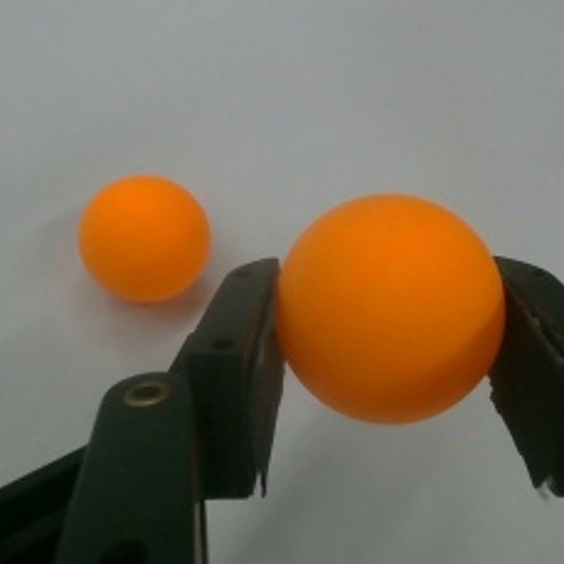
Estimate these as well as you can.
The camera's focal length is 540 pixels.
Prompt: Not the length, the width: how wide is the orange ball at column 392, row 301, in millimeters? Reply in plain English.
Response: To grasp the orange ball at column 392, row 301, the gripper must open about 34 millimeters.

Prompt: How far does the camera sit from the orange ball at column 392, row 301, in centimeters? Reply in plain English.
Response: In camera coordinates, the orange ball at column 392, row 301 has a depth of 7.0 centimeters.

